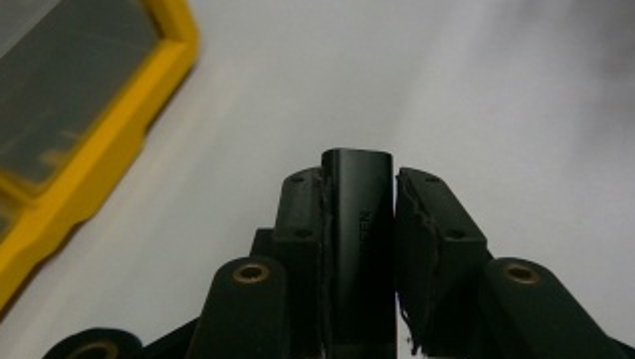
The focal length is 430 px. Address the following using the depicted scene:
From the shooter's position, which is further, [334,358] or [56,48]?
[56,48]

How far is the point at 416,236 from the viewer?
0.266 ft

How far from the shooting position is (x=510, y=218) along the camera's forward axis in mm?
210

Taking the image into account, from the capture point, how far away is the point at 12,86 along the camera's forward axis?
7.15 inches

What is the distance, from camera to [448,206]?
8.3 centimetres

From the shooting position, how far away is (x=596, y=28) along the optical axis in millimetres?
267

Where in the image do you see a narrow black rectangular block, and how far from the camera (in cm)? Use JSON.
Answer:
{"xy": [356, 252], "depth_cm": 8.8}

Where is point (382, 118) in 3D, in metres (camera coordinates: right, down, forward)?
(0.037, -0.034, 0.247)

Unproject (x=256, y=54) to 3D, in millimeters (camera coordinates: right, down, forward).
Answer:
(-39, -80, 282)

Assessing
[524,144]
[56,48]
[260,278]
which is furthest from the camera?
[524,144]

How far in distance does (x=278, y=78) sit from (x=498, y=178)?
0.461 feet

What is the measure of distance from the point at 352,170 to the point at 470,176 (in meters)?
0.150

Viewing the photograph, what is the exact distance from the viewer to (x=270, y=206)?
22.5 cm

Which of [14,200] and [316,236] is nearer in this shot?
[316,236]

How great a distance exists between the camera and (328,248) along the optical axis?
87 mm

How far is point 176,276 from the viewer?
21.0 centimetres

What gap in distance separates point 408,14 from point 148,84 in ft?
0.557

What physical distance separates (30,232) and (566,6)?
1.091ft
